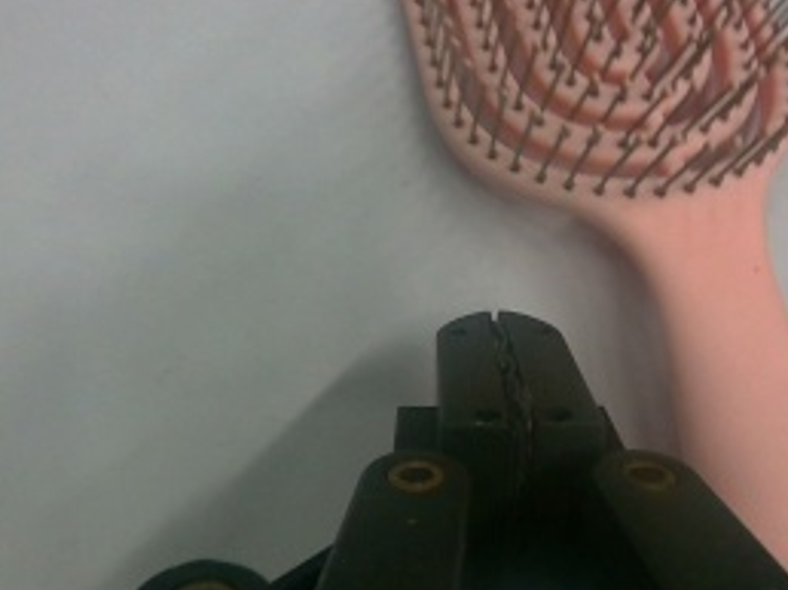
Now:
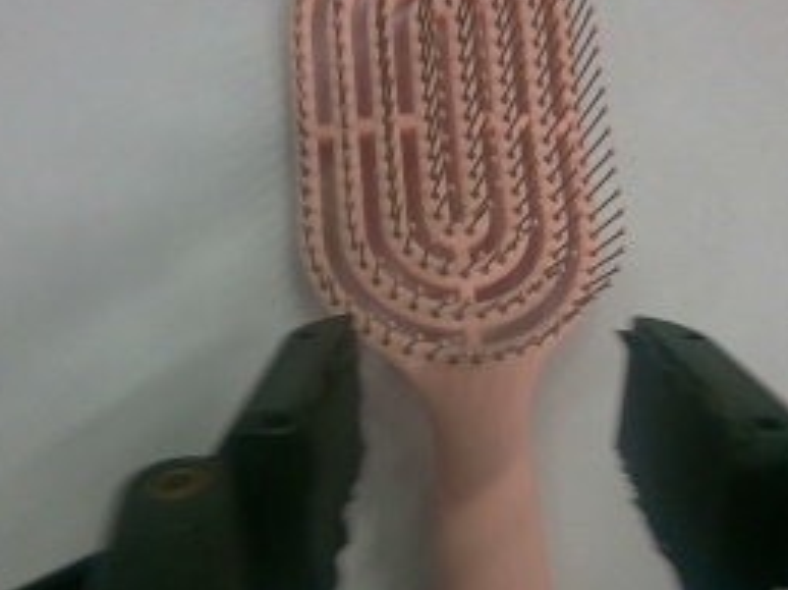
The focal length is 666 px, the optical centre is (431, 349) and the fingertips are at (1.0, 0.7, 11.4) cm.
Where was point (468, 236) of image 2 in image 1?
[641, 56]
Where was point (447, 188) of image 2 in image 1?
[603, 10]
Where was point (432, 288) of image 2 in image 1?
[611, 120]
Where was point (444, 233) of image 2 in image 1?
[610, 58]
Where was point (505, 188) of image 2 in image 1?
[671, 0]
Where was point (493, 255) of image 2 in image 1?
[677, 70]
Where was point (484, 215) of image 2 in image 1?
[654, 31]
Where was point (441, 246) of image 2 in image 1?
[609, 72]
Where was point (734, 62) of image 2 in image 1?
out of view
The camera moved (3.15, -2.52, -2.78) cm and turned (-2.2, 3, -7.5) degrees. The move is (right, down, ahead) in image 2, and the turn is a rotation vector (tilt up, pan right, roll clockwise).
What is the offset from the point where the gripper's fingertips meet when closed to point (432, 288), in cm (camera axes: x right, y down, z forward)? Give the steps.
In image 1: (611, 120)
Lens distortion: small
Corrected for the turn = (611, 120) rotated by (2.2, -3, 7.5) degrees = (606, 118)
Disparity in x = 606 − 432 = 174 px
Pixels from centre = 606 − 431 = 175 px
Depth = (focal length × move right − pixels from centre × move ahead) / disparity = (666 × 3.15 − 175 × (-2.78)) / 174 = (2097.9 − (-486.5)) / 174 = 2584.4 / 174 = 14.9 cm
Right of the camera = (x − centre x) × depth / focal length = (432 − 431) × 14.9 / 666 = 0.0 cm
Down from the camera = (y − centre y) × depth / focal length = (288 − 349) × 14.9 / 666 = -1.4 cm
Offset = (right, down, depth) − fingertips = (0.0, -1.4, 14.9) − (1.0, 0.7, 11.4) = (-1.0, -2.1, 3.5) cm
Between the fingers? no
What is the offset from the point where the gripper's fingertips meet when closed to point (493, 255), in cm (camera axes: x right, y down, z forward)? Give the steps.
In image 1: (677, 70)
Lens distortion: small
Corrected for the turn = (677, 70) rotated by (2.2, -3, 7.5) degrees = (677, 78)
Disparity in x = 677 − 493 = 184 px
Pixels from centre = 677 − 431 = 246 px
Depth = (focal length × move right − pixels from centre × move ahead) / disparity = (666 × 3.15 − 246 × (-2.78)) / 184 = (2097.9 − (-683.88)) / 184 = 2781.78 / 184 = 15.1 cm
Right of the camera = (x − centre x) × depth / focal length = (493 − 431) × 15.1 / 666 = 1.4 cm
Down from the camera = (y − centre y) × depth / focal length = (255 − 349) × 15.1 / 666 = -2.1 cm
Offset = (right, down, depth) − fingertips = (1.4, -2.1, 15.1) − (1.0, 0.7, 11.4) = (0.4, -2.8, 3.7) cm
Between the fingers? no
